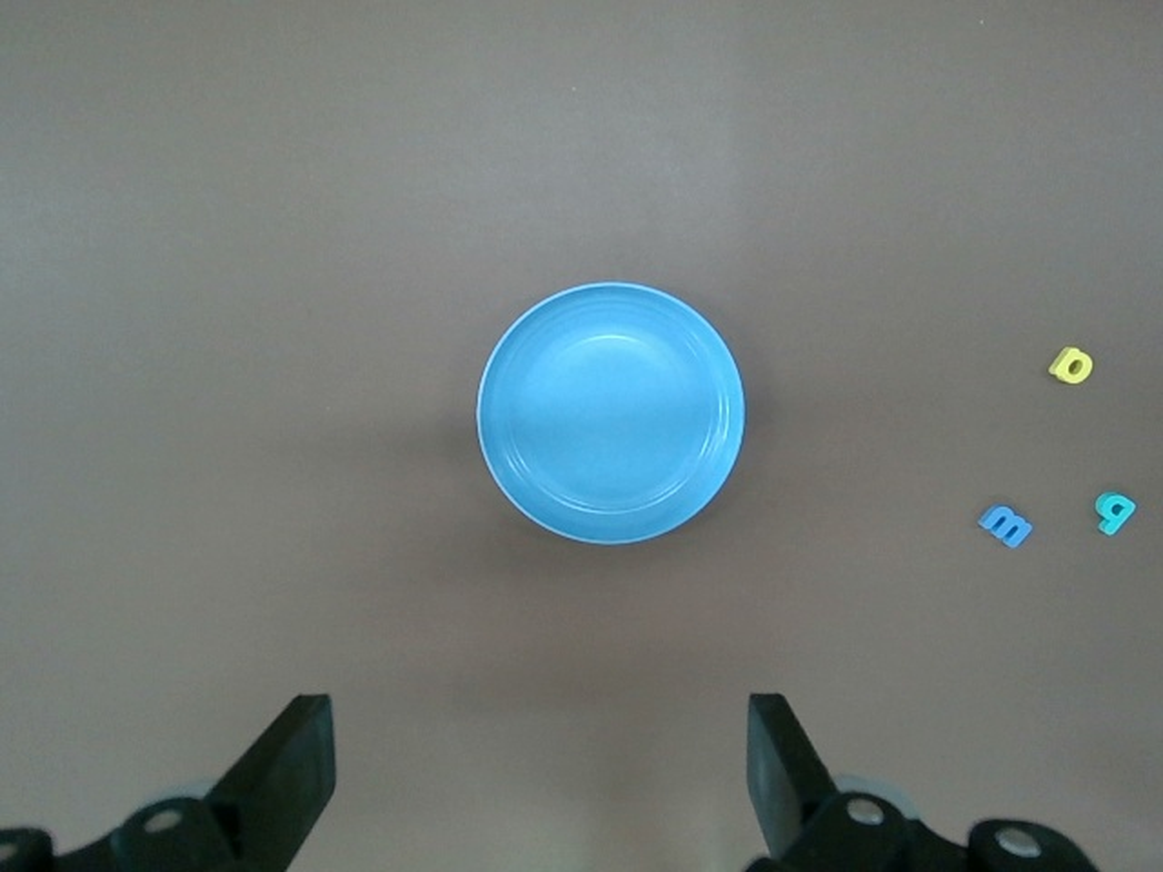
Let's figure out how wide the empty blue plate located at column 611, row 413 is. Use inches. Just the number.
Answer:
7.7
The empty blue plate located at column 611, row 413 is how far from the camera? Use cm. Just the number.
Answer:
53.7
